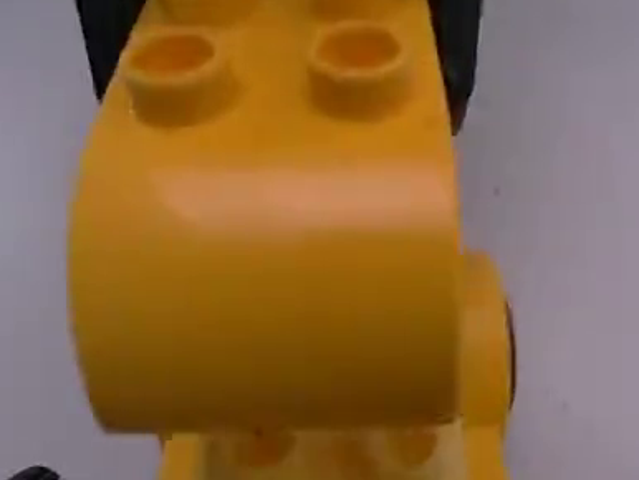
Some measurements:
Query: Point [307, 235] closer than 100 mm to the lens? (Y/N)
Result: Y
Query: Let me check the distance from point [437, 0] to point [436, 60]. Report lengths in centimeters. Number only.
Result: 1.6
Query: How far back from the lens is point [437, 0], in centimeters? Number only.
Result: 7.3
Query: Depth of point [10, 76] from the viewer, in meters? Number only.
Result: 0.213
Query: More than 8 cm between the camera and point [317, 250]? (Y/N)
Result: N
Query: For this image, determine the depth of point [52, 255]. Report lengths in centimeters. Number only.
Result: 15.6
